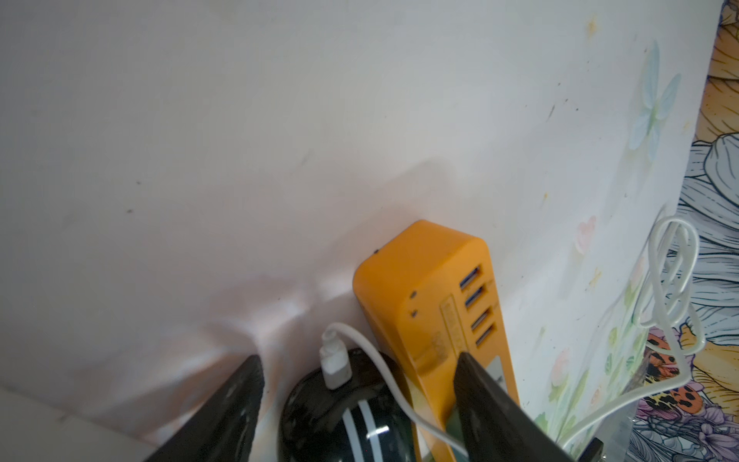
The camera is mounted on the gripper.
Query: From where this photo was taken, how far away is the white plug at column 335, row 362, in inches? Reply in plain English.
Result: In this image, the depth of the white plug at column 335, row 362 is roughly 3.9 inches.
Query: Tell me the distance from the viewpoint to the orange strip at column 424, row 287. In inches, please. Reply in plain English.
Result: The estimated depth of the orange strip at column 424, row 287 from the camera is 3.7 inches.
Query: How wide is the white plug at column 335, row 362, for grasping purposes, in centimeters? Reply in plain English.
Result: Edge to edge, the white plug at column 335, row 362 spans 1.1 centimeters.
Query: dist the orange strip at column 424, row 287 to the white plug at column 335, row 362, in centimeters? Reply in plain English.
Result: Straight-line distance, the orange strip at column 424, row 287 to the white plug at column 335, row 362: 4.3 centimeters.
